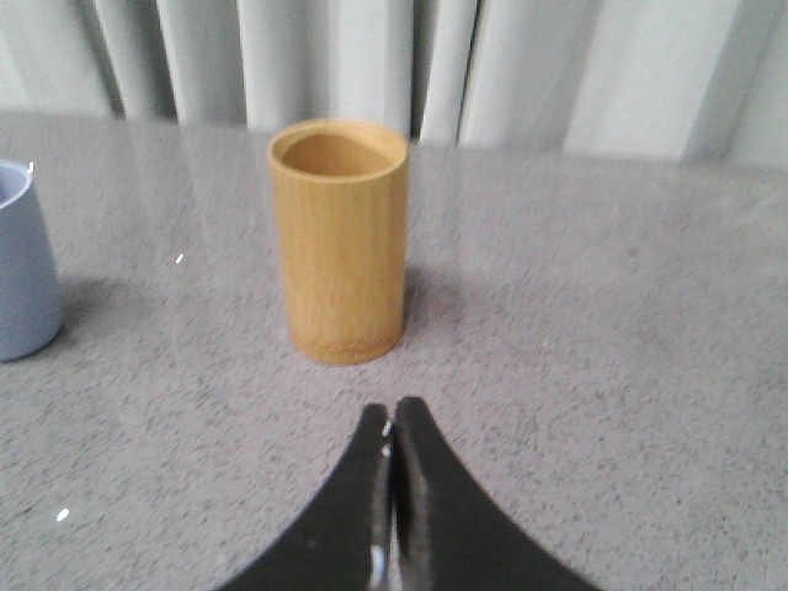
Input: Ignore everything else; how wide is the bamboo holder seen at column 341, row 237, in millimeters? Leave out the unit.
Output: 76
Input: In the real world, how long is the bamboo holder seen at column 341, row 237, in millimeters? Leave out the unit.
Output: 150
